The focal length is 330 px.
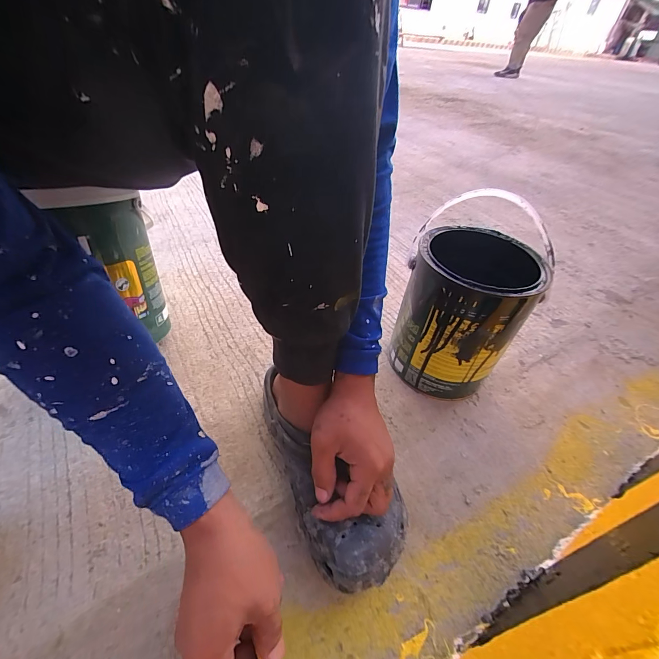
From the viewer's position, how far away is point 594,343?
2.106ft

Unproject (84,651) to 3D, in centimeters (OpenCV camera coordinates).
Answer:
(-21.1, 27.8, 28.1)

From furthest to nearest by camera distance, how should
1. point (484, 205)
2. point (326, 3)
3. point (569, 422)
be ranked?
point (484, 205)
point (569, 422)
point (326, 3)

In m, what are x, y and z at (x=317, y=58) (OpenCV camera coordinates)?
(-0.005, -0.118, 0.142)

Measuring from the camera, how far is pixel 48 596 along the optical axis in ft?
0.993

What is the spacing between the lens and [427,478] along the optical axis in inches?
16.45

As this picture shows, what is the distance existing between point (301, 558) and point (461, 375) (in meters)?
0.299

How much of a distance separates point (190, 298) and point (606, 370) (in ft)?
2.519

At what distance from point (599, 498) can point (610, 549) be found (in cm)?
16.6

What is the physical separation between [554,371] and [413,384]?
276 millimetres

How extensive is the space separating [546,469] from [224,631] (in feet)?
1.420

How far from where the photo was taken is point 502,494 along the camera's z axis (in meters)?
0.415

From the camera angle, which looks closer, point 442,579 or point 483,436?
point 442,579

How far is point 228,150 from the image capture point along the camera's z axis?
17.0 cm

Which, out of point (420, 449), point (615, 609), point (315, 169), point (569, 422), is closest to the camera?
point (315, 169)

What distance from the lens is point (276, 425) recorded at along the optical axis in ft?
1.259

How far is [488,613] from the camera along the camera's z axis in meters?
0.332

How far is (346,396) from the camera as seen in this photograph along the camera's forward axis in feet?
1.080

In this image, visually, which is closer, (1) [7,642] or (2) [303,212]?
(2) [303,212]

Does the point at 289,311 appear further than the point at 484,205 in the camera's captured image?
No

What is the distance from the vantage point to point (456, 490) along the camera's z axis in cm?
41.3

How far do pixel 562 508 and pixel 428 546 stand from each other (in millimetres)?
191

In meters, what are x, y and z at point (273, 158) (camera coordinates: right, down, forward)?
(-0.030, -0.092, 0.176)
